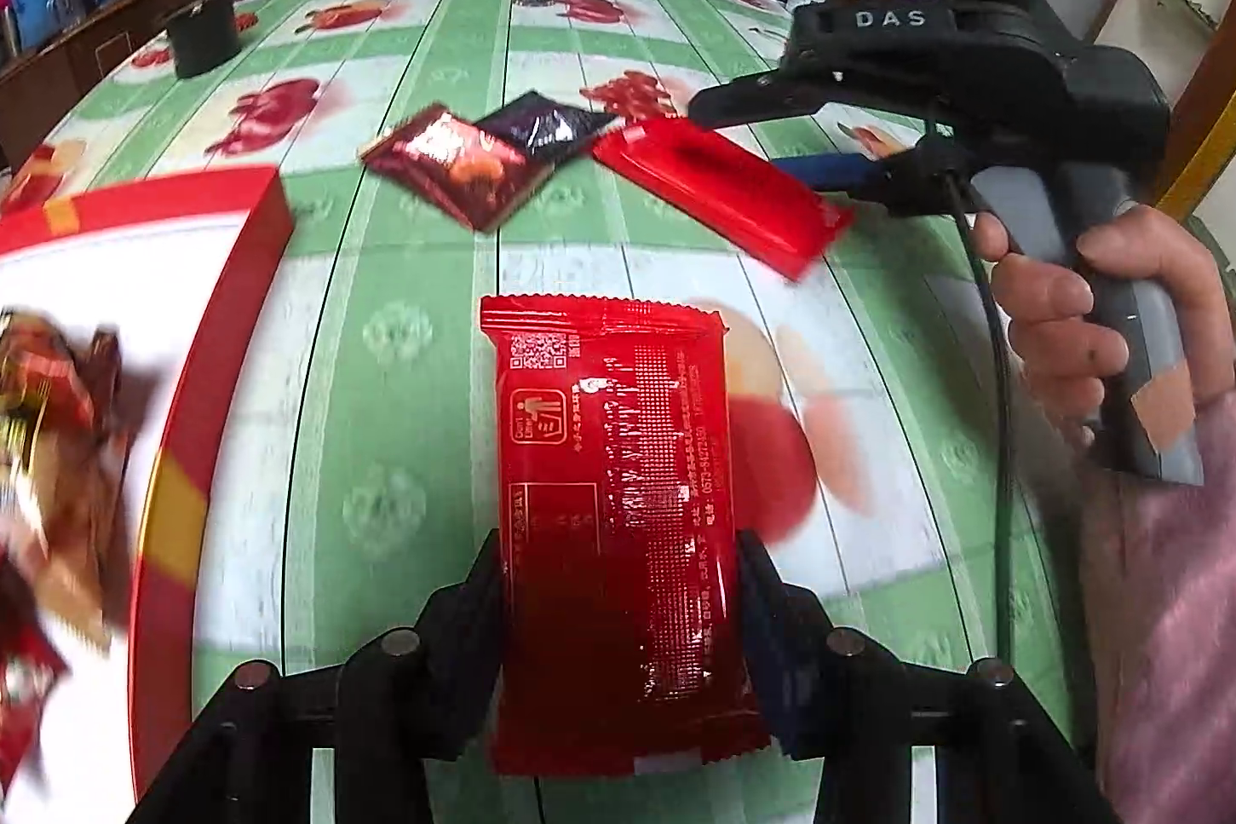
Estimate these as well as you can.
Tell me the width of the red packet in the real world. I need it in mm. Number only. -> 50
